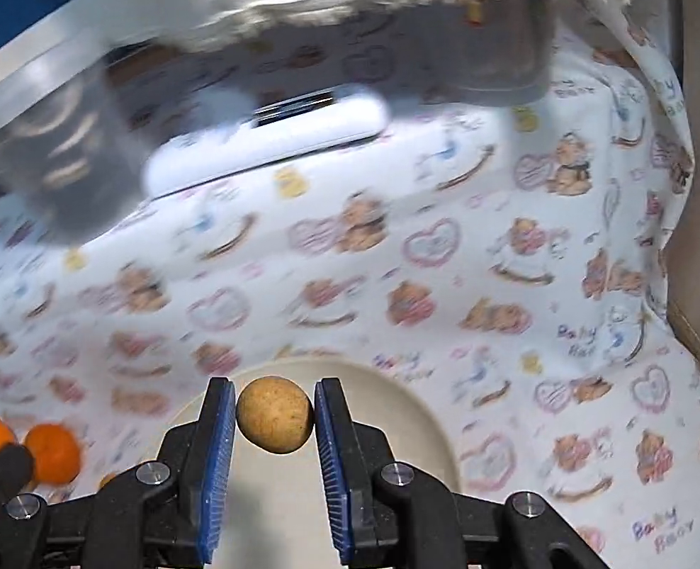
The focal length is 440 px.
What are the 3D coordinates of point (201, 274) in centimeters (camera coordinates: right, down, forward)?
(-8.3, -0.6, 23.3)

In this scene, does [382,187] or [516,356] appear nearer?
[382,187]

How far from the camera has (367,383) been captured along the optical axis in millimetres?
261

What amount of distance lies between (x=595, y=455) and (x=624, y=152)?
0.592 feet

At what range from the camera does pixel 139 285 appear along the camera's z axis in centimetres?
23.0

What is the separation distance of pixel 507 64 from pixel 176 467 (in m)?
0.227

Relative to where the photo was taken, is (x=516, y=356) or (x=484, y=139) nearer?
(x=484, y=139)

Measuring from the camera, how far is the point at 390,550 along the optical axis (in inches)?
2.65

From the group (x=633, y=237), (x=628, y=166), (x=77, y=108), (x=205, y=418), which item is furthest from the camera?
(x=633, y=237)

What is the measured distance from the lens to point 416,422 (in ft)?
0.779

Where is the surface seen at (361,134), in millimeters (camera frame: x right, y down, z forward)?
(7, -74, 208)

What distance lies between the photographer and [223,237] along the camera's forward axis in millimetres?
221

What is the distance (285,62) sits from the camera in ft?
0.934

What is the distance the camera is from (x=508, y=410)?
248 millimetres

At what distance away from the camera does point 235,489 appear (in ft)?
0.781

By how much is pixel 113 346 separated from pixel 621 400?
332 millimetres

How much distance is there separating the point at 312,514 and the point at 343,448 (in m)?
0.162

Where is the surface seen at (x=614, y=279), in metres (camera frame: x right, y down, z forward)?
(0.200, -0.003, 0.282)

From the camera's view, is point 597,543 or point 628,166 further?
point 628,166

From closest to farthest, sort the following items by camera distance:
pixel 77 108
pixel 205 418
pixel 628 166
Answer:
pixel 205 418
pixel 77 108
pixel 628 166

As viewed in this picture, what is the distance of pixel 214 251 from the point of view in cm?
22.5

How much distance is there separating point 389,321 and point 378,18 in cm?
22.5

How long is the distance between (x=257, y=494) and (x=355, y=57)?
292mm
